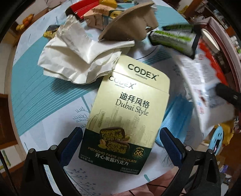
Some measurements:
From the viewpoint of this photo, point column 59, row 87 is 17cm away.
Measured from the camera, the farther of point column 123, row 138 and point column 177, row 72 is point column 177, row 72.
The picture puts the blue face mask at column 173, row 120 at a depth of 17cm.
